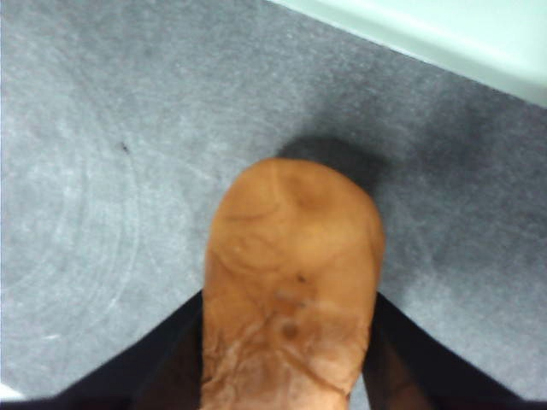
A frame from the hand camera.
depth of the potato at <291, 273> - 89 mm
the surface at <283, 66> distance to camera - 125 mm
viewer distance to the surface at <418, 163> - 122 mm
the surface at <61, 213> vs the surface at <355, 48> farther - The surface at <61, 213>
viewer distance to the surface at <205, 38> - 129 mm
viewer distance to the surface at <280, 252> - 90 mm
